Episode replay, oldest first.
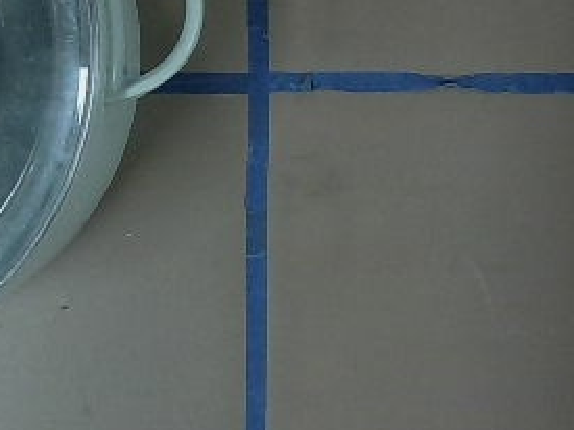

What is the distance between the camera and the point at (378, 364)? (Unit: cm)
Approximately 48.3 centimeters.

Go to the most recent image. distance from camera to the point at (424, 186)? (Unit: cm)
About 47.2 centimeters from the camera.

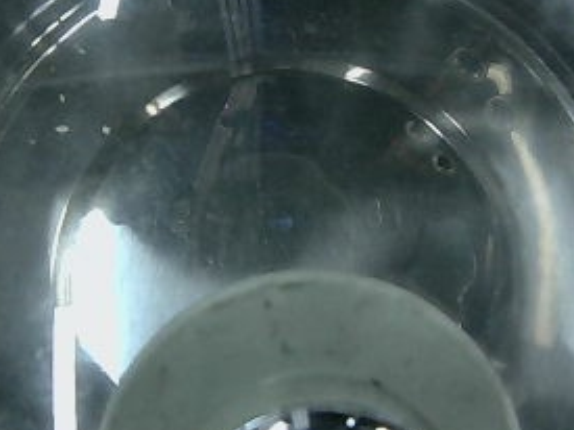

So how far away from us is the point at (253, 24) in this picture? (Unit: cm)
Roughly 25.9 centimeters from the viewpoint.

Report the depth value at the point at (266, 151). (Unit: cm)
Somewhere near 28.3 centimeters.

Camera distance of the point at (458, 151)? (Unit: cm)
Maybe 27.9 centimeters.

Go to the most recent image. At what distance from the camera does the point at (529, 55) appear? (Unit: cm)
Roughly 24.7 centimeters from the viewpoint.

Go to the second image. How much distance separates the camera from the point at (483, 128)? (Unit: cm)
The camera is 27.2 centimeters from the point at (483, 128).

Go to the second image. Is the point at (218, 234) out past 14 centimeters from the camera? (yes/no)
Yes.

